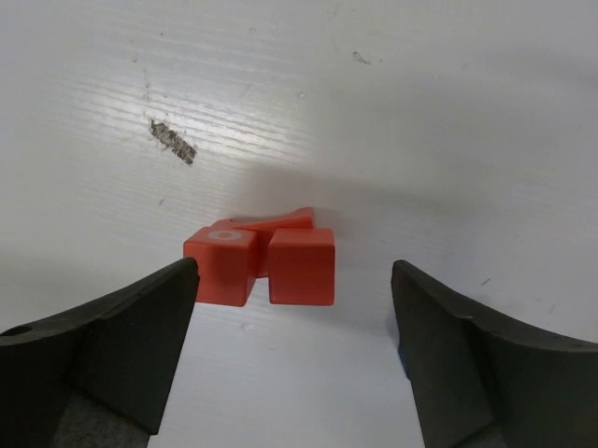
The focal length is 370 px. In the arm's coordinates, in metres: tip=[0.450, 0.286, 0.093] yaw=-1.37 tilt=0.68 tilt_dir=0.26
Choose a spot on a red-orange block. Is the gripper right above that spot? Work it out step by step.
Red-orange block: at (300, 252)
Where the gripper would land: (295, 258)
Error right in the image ≈ 0.002 m
Error up in the image ≈ 0.003 m
Image right, in the arm's axes = (cos(yaw), sin(yaw)) = (cos(-1.37), sin(-1.37)) = (0.199, -0.980)
Image up, in the arm's axes = (-sin(yaw), cos(yaw)) = (0.980, 0.199)
Move = error right * image right + error up * image up = 0.002 * (0.199, -0.980) + 0.003 * (0.980, 0.199) = (0.003, -0.001) m
Goal = tip + move = (0.450, 0.286) + (0.003, -0.001) = (0.453, 0.285) m
Length of the move = sqrt(0.003^2 + (-0.001)^2) = 0.003 m
Lined up (within 0.02 m)? 0.003 < 0.02, so yes
